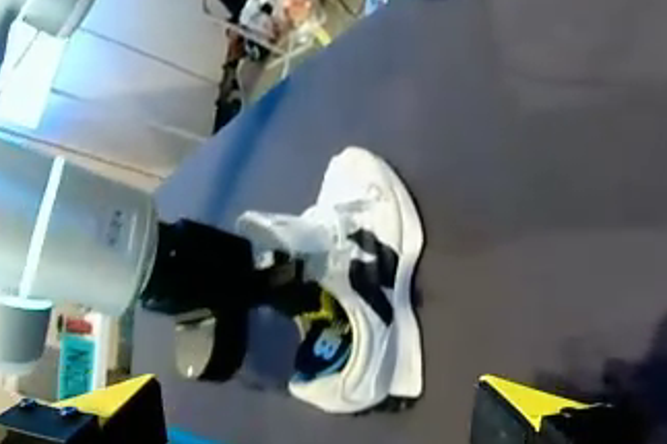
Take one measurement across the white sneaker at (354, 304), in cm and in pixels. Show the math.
True span ≈ 21.0 cm
Edges: (319, 195), (385, 399)
Span in the image = √((385 - 319)² + (399 - 195)²) = 214 px
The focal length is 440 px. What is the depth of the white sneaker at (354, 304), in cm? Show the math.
Depth = focal length · true span / span in the image = 440 · 21.0 / 214 = 43.2 cm
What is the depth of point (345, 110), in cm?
60.8
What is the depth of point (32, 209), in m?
0.219
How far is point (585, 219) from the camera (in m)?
0.317
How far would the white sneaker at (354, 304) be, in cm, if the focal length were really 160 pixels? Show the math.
Depth = focal length · true span / span in the image = 160 · 21.0 / 214 = 15.7 cm
